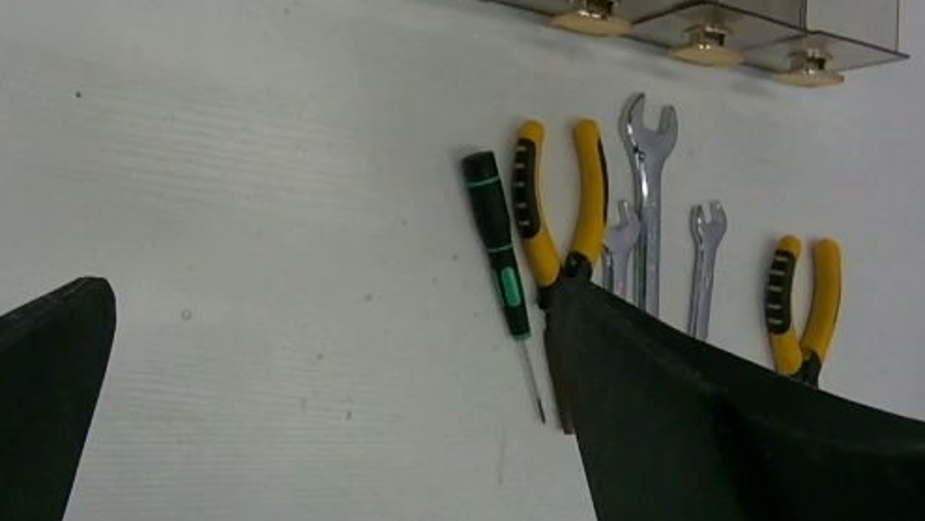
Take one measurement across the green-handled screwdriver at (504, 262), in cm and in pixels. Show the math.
Real size ≈ 14.5 cm
Endpoints: (475, 153), (546, 420)
Apparent size = √((546 − 475)² + (420 − 153)²) = 276 px
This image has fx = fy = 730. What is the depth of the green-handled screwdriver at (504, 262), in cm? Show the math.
Depth = focal length × real size ÷ apparent size = 730 × 14.5 ÷ 276 = 38.4 cm
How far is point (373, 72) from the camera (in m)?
0.346
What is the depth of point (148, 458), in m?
0.302
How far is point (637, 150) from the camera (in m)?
0.407
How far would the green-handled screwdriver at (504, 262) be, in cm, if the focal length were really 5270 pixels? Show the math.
Depth = focal length × real size ÷ apparent size = 5270 × 14.5 ÷ 276 = 276.9 cm
